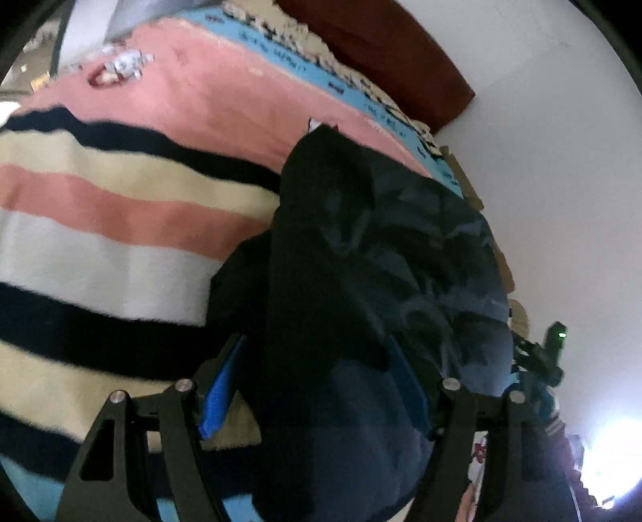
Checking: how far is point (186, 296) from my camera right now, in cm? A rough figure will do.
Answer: 14 centimetres
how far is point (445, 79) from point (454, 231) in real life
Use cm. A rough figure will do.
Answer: 155 centimetres
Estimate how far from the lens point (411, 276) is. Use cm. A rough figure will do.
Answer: 16 centimetres
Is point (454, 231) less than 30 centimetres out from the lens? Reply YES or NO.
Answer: YES
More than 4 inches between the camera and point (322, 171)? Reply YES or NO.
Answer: YES
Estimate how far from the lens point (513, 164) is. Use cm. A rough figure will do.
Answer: 93 centimetres
